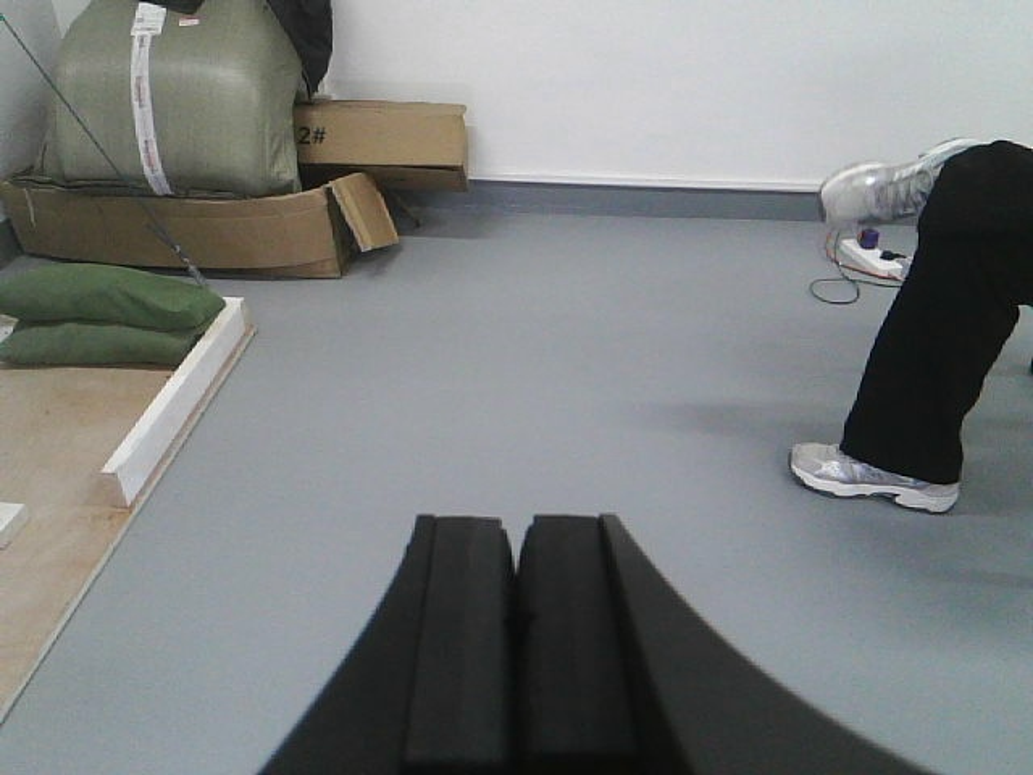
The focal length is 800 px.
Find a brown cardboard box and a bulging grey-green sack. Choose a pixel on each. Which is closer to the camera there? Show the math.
Brown cardboard box: at (410, 144), depth ≈ 231.6 cm
Bulging grey-green sack: at (223, 65), depth ≈ 203.1 cm
Depths: 203.1 < 231.6
Answer: bulging grey-green sack
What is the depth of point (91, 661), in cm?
117.1
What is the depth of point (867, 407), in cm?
143.9
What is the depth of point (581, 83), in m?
2.481
